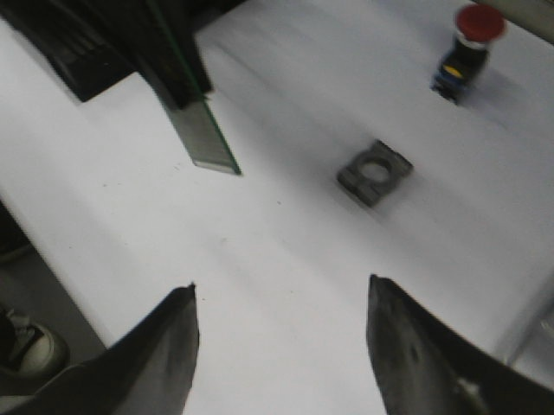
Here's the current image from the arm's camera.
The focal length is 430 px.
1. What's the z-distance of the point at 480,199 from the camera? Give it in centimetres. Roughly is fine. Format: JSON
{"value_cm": 35}
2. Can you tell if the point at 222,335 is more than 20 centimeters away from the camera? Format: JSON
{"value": true}
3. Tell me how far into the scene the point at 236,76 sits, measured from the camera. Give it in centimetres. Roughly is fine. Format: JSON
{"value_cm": 42}
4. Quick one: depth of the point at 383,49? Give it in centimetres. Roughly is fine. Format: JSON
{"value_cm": 43}
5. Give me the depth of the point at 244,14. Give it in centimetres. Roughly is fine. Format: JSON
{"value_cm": 46}
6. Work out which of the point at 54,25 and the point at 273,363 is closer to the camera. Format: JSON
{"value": "point at 273,363"}
